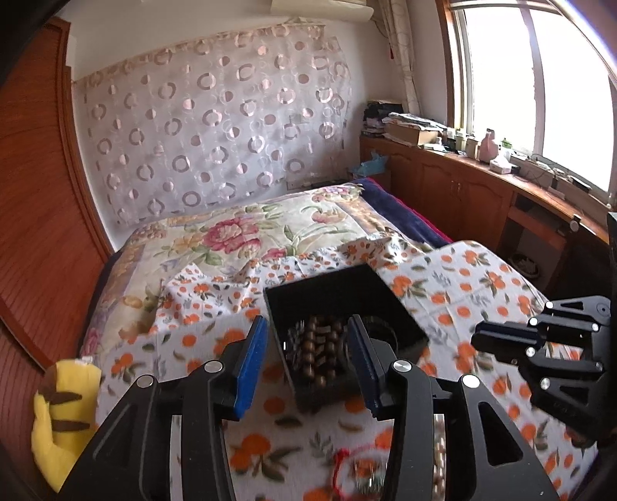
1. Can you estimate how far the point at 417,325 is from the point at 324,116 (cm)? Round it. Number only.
205
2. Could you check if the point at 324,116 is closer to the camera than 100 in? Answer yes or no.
yes
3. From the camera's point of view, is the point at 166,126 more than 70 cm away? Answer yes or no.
yes
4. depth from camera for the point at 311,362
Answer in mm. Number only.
214
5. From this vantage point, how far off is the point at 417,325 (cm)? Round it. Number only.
20
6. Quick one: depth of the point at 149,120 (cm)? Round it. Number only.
129
